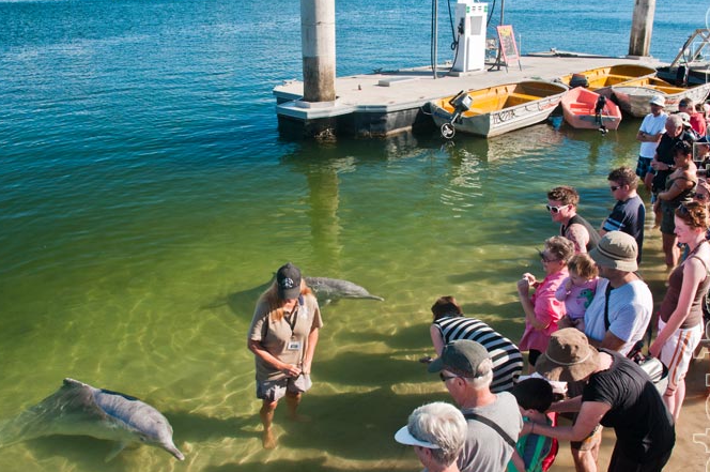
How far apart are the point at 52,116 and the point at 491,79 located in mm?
15488

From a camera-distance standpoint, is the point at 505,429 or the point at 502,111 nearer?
the point at 505,429

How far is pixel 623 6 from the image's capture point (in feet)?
214

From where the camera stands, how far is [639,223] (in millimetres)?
6068

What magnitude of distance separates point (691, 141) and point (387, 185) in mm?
6988

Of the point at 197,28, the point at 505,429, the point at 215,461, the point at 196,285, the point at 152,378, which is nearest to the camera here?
the point at 505,429

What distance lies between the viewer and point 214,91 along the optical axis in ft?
81.2

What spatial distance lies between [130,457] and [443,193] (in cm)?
893

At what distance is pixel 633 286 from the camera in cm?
408

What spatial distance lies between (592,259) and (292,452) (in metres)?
3.21

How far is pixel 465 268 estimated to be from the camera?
8.84 meters

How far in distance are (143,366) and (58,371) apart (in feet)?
3.40

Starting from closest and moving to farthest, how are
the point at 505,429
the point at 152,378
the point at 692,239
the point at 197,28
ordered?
the point at 505,429 → the point at 692,239 → the point at 152,378 → the point at 197,28

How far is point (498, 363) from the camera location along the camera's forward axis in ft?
13.5

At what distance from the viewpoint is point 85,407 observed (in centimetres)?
549

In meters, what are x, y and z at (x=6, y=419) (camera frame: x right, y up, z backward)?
(-3.73, -1.96, -6.09)

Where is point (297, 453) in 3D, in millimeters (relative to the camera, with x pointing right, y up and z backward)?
(-540, -2050, -5315)

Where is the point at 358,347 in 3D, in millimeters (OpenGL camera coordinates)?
(46, -1361, -6915)

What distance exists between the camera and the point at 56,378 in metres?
6.78

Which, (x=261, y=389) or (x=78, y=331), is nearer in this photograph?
(x=261, y=389)

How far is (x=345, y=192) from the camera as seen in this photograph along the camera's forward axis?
1321cm

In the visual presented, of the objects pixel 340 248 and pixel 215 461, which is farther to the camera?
pixel 340 248

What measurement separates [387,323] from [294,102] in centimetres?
1145
